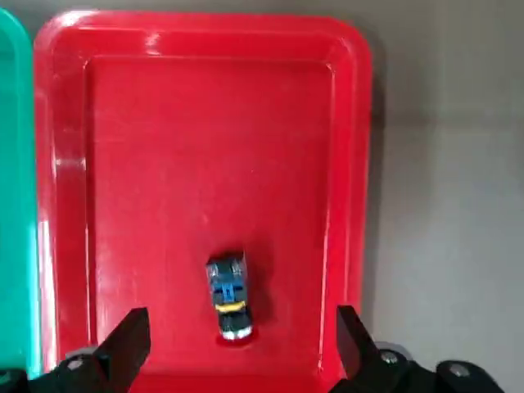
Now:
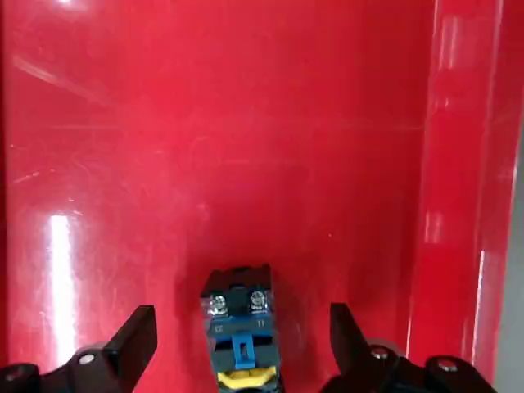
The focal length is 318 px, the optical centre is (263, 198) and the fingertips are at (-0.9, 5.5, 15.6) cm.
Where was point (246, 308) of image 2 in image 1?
[229, 272]
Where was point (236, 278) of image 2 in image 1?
[223, 258]
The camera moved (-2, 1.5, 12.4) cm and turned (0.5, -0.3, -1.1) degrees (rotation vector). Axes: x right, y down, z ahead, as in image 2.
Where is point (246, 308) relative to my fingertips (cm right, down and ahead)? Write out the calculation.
In image 1: (229, 272)
Lens distortion: small
Corrected for the turn = (229, 272) rotated by (-0.5, 0.3, 1.1) degrees = (229, 274)
Disparity in y = 274 - 308 = -34 px
Pixels from centre = 274 - 198 = 76 px
Depth = (focal length * move down - pixels from centre * move ahead) / disparity = (318 * 1.5 - 76 * 12.4) / (-34) = (477 - 942.4) / (-34) = -465.4 / (-34) = 13.7 cm
Right of the camera = (x - centre x) * depth / focal length = (246 - 263) * 13.7 / 318 = -0.7 cm
Down from the camera = (y - centre y) * depth / focal length = (308 - 198) * 13.7 / 318 = 4.7 cm
From the fingertips = (right, down, depth) - fingertips = (-0.7, 4.7, 13.7) - (-0.9, 5.5, 15.6) = (0.2, -0.8, -1.9) cm
Is that point where the fingertips would close? yes
